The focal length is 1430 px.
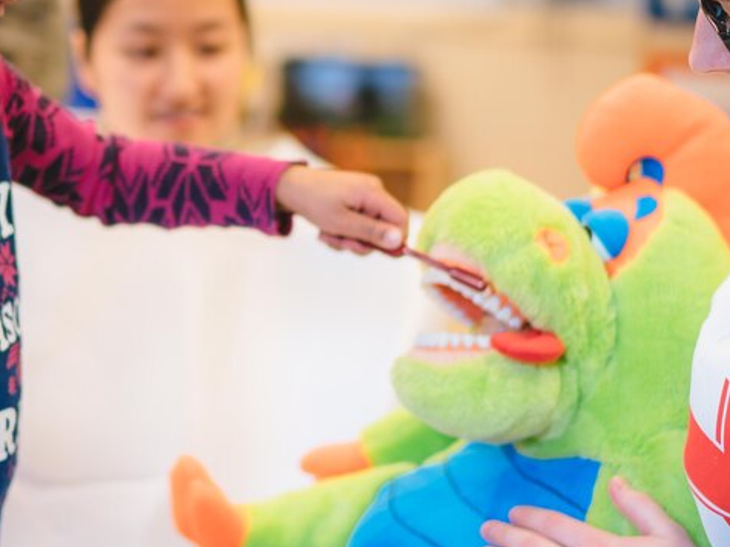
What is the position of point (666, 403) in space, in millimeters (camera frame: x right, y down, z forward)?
(216, 93, 1029)

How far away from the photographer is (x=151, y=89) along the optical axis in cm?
179

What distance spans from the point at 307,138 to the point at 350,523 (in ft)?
13.8

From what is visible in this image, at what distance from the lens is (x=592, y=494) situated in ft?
3.38

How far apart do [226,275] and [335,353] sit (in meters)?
0.16

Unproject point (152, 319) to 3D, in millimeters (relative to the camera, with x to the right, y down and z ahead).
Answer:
(-229, 49, 1541)

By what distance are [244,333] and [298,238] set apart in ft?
0.39

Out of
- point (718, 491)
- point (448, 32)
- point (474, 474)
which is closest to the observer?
point (718, 491)

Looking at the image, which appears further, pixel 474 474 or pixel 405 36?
pixel 405 36

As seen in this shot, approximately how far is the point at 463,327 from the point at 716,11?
1.21 ft

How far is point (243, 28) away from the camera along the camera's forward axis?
1.93 meters

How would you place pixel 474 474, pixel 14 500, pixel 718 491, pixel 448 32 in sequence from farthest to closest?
pixel 448 32, pixel 14 500, pixel 474 474, pixel 718 491

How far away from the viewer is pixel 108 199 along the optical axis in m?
1.23

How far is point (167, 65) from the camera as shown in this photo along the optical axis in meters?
1.79

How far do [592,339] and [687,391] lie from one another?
8 cm

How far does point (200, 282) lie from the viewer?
1.58 m

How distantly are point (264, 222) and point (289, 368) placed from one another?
351 mm

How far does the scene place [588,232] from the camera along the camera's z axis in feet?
3.53

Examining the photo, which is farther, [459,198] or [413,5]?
[413,5]

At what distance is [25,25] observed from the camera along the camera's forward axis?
2072mm

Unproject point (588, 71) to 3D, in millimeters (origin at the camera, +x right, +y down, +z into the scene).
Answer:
(843, -766, 5382)

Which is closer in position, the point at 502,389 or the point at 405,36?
the point at 502,389

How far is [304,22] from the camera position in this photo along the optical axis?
5631 mm
